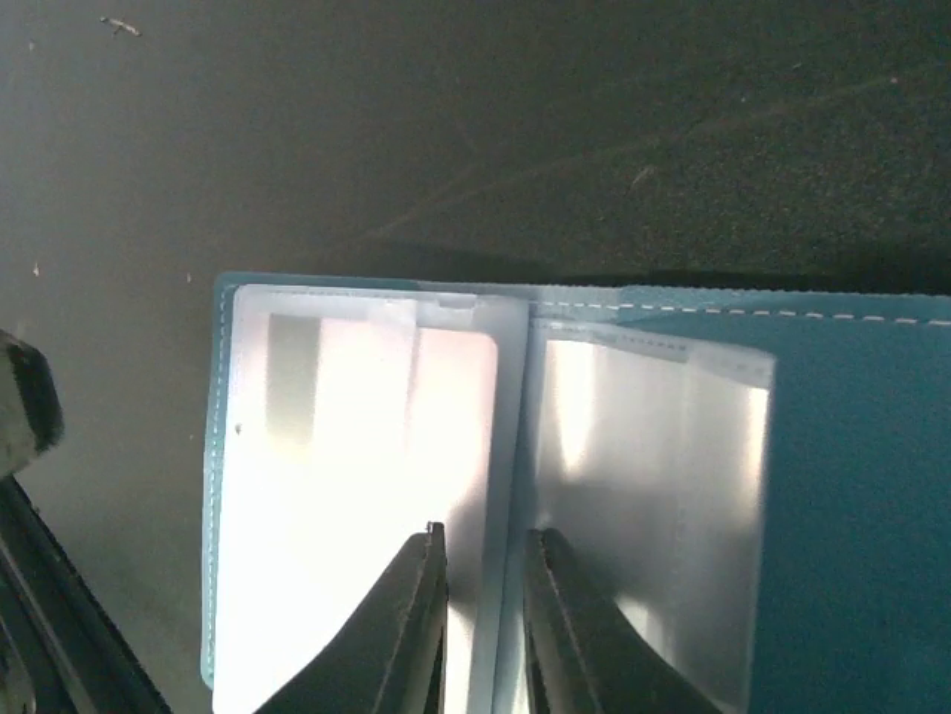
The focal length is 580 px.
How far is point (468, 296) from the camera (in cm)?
10.0
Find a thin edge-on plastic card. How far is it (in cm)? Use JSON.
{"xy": [642, 461], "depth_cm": 8.5}
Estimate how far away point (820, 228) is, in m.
0.075
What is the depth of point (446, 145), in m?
0.115
